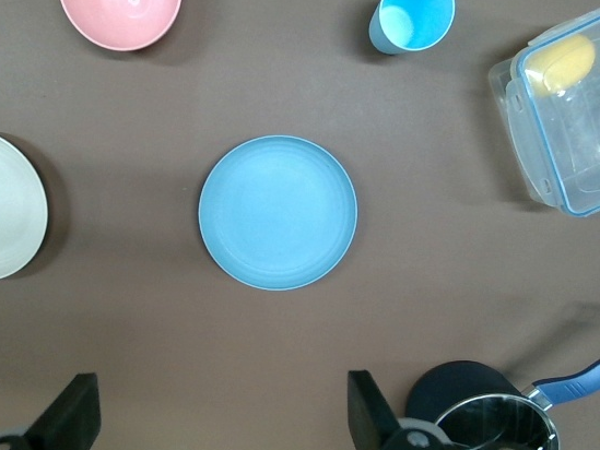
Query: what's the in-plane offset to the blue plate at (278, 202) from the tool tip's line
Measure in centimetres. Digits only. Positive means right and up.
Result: 4.7, 4.1
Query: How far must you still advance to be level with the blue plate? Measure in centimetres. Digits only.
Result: 39.4
